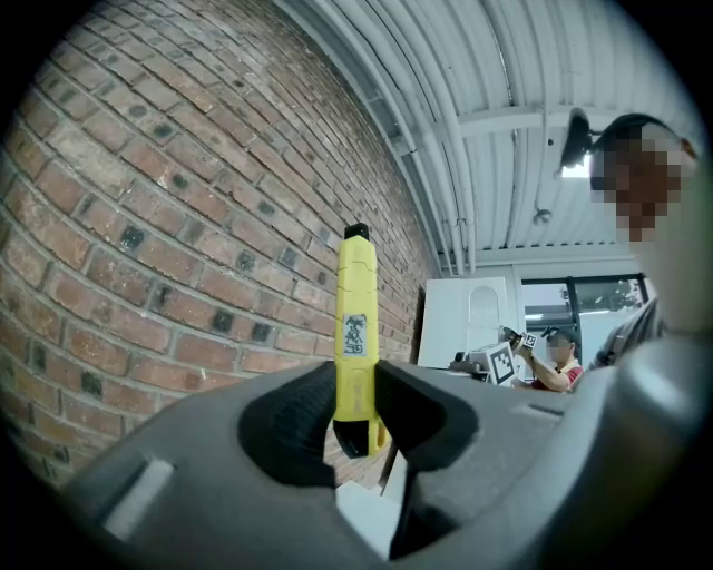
how far between the surface at (342, 406) and the knife located at (354, 324)
No need to be exact.
approx. 6 centimetres
Which has the larger depth value, the surface at (342, 406) or the surface at (235, 267)?
the surface at (235, 267)
How far back from the knife located at (354, 324) is the surface at (250, 275) along the optical axis? No need to be exact.
approx. 18 centimetres
